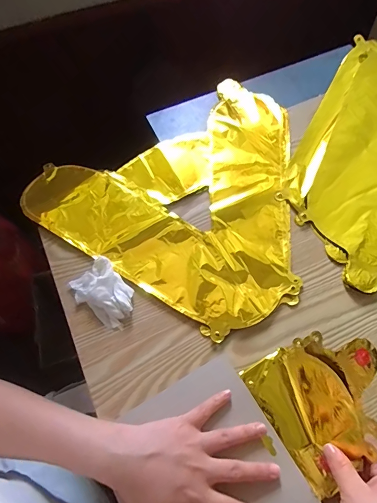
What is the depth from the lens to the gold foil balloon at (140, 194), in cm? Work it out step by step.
Edge pixels: (37, 224), (283, 107)
Physical size parallel to the image plane ≈ 38.0 cm
Size in pixels = √((283 − 37)² + (224 − 107)²) = 272 px
Focal length ≈ 370 px
Distance from the camera = focal length × physical size / size in pixels = 370 × 38.0 / 272 = 51.7 cm
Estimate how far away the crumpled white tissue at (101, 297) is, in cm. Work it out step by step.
Edge pixels: (76, 278), (121, 327)
Physical size parallel to the image plane ≈ 7.8 cm
Size in pixels = √((121 − 76)² + (327 − 278)²) = 67 px
Distance from the camera = focal length × physical size / size in pixels = 370 × 7.8 / 67 = 43.1 cm
